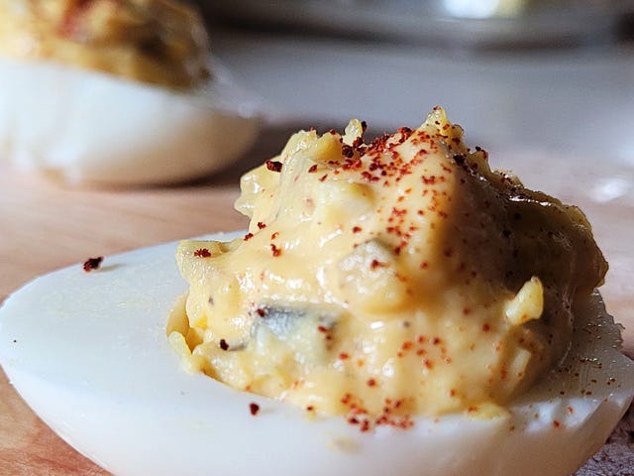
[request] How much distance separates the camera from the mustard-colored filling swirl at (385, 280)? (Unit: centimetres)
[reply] Along the camera's viewing axis, the mustard-colored filling swirl at (385, 280) is 18.3 cm out.
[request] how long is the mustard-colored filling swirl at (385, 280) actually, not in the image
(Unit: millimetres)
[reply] The span of the mustard-colored filling swirl at (385, 280) along its longest direction is 40 mm.
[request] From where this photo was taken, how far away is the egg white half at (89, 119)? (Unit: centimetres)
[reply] From the lens, the egg white half at (89, 119) is about 28.6 cm away.
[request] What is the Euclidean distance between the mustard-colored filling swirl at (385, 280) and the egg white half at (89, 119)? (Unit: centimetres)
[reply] Going straight from the mustard-colored filling swirl at (385, 280) to the egg white half at (89, 119) covers 11.2 cm.
